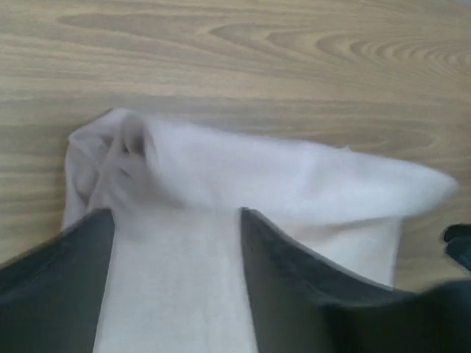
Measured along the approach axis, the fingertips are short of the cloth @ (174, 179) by 6.1 cm.
